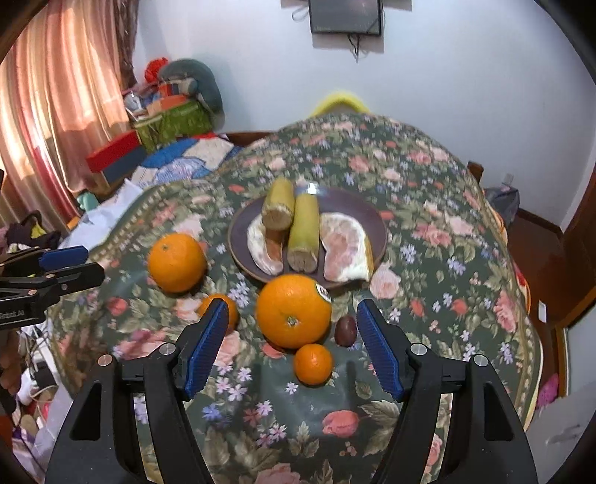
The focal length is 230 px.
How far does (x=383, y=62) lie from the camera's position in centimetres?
91.8

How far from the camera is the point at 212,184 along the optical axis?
0.392 metres

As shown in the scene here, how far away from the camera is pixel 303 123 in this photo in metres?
0.622

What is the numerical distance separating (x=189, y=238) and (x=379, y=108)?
139.3cm

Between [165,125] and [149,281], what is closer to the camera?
[149,281]

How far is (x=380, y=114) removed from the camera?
1168 mm

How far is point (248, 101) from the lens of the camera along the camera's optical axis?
4.539ft

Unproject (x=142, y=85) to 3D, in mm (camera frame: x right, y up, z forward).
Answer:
(-1202, 1302, 1214)

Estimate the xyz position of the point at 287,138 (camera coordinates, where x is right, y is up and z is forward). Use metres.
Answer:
(-0.012, 0.302, 0.591)

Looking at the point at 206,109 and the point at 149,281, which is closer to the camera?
the point at 149,281

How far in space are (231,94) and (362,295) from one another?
1704 millimetres

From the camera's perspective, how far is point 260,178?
1.460 ft

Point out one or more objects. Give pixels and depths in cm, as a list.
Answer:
- dark plum [345,330]: 18.4 cm
- small mandarin [312,364]: 15.4 cm

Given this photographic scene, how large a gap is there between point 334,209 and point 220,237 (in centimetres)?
15.7

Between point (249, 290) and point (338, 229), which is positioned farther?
point (338, 229)

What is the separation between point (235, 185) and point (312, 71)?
121.3 cm

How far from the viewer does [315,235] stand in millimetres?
242

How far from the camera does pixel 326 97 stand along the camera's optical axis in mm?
1211
